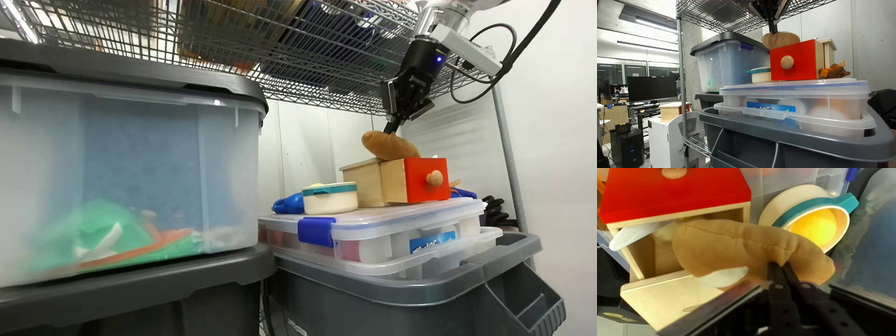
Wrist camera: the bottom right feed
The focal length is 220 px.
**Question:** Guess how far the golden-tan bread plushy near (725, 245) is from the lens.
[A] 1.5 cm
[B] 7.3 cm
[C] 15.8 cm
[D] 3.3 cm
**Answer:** C

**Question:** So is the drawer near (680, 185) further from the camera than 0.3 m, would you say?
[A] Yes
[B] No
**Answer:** B

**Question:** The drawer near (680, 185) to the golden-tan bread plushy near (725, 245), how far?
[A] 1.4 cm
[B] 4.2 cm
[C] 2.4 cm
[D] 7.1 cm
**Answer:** D

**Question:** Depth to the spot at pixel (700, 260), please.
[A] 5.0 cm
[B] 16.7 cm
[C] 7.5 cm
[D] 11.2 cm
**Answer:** B

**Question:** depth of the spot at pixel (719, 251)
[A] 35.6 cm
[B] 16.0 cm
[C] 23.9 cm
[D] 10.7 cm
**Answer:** B

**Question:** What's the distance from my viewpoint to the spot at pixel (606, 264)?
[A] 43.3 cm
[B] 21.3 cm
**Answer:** A

